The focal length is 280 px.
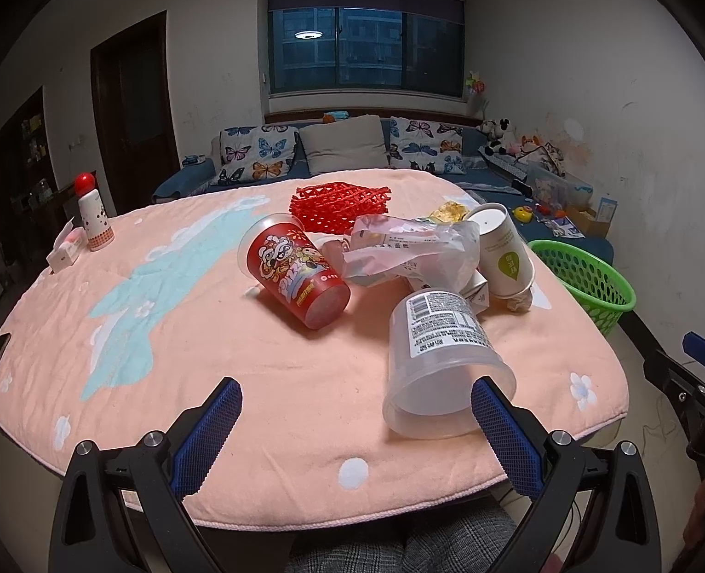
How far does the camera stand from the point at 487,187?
66.09 inches

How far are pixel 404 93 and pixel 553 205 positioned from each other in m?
1.910

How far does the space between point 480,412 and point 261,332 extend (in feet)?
0.771

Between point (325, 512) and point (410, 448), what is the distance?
79 mm

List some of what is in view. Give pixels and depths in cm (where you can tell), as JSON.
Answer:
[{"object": "red printed cup", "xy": [295, 277], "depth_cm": 26.3}, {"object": "small white box", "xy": [63, 256]}, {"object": "white paper cup", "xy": [504, 249], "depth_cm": 24.5}, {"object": "green basket", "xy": [585, 281], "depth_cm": 50.7}, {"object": "crumpled clear bag", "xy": [410, 249]}, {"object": "pink-covered table", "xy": [217, 364], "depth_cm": 24.7}]

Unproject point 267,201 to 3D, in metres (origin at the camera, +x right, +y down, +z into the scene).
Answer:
(-0.183, -0.186, 0.580)

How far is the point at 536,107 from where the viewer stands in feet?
5.008

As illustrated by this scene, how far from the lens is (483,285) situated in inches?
9.77

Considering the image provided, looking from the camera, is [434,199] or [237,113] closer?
[434,199]

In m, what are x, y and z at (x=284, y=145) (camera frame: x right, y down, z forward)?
(-0.483, -1.017, 1.818)

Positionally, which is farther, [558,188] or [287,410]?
[558,188]

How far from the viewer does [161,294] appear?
0.340 m

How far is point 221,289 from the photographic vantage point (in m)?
0.344

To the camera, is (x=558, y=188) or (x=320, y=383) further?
(x=558, y=188)

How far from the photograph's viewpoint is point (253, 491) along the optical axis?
0.511ft

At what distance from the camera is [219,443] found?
0.272 ft

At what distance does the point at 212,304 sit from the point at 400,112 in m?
2.571

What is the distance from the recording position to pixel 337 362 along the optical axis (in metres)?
0.251
